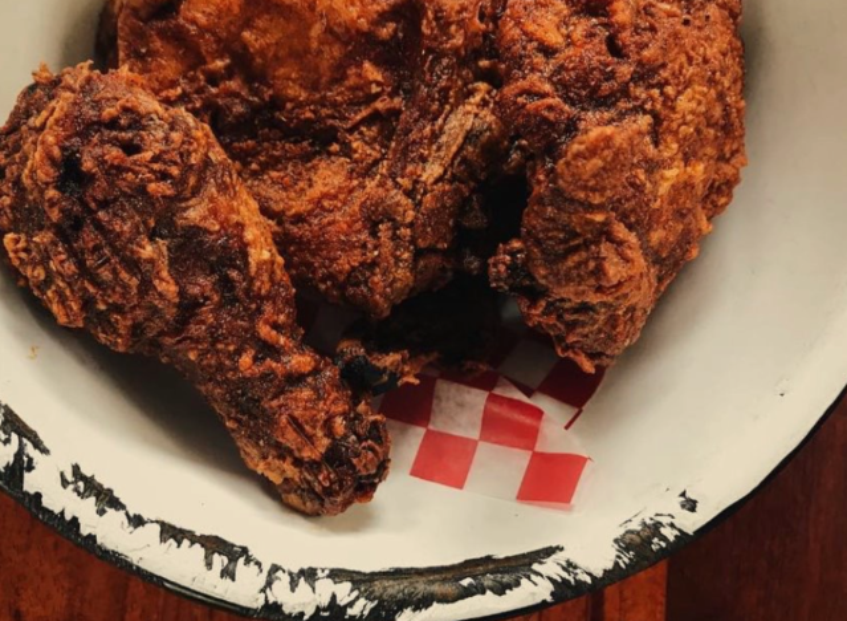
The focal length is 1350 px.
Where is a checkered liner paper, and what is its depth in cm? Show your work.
Position in the image: (487, 419)
Edges: (309, 340), (590, 459)
Span in pixels = √((590 - 309)² + (459 - 340)²) = 305 px
True span ≈ 7.8 cm
Distance = focal length · true span / span in pixels = 1350 · 7.8 / 305 = 34.5 cm
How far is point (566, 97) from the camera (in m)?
0.285
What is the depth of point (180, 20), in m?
0.306
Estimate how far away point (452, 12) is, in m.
0.298
